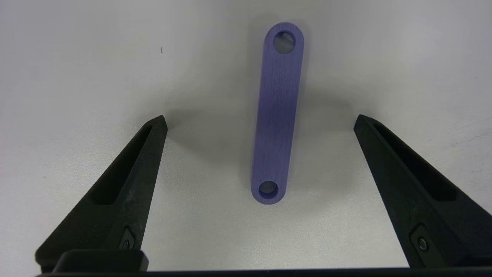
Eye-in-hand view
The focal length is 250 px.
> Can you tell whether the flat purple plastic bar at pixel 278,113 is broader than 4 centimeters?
no
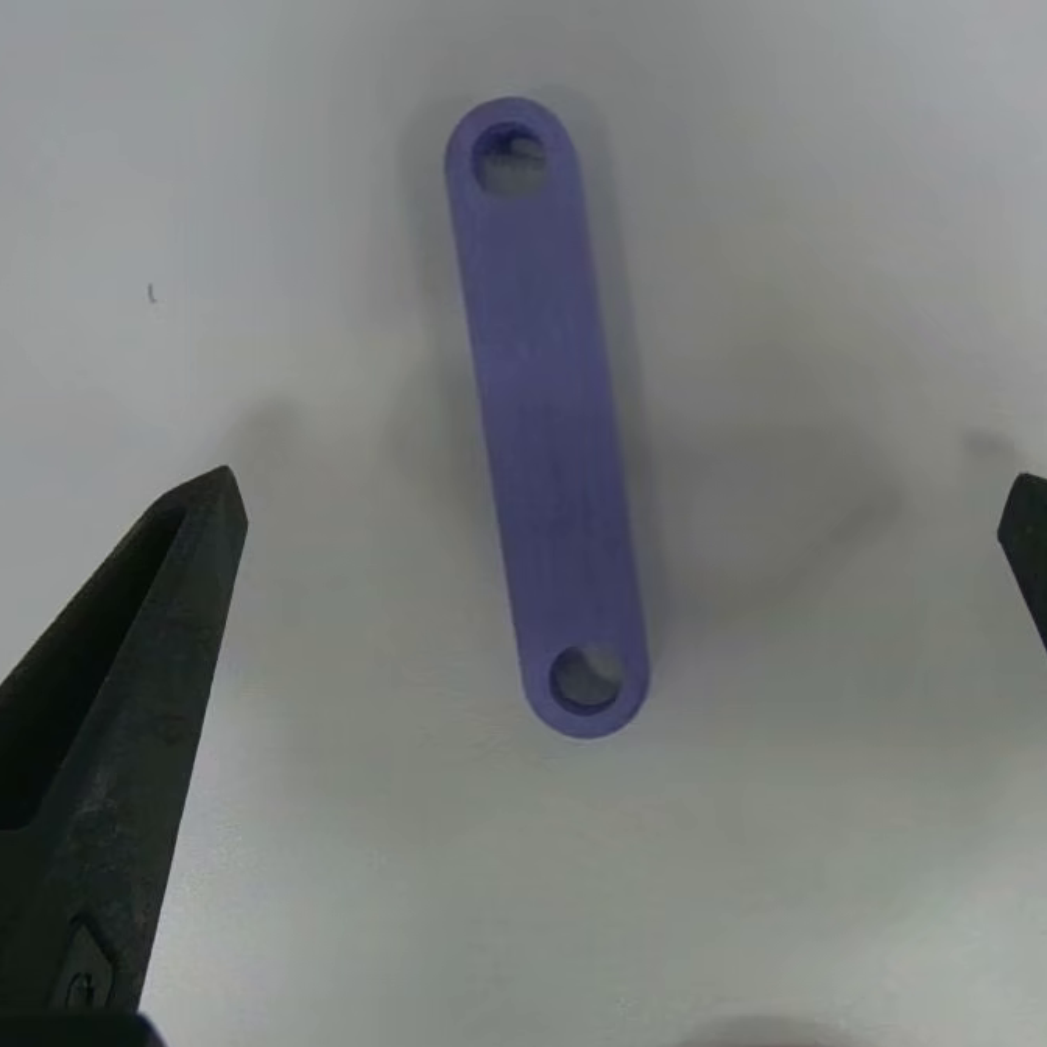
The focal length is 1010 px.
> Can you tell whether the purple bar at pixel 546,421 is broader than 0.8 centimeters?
yes
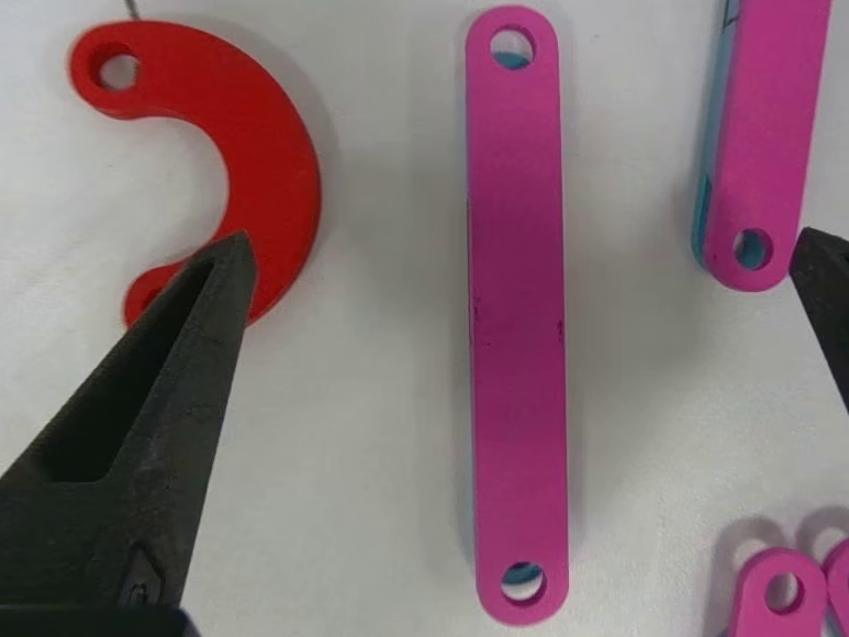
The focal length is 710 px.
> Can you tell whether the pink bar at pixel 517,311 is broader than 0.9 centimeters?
yes
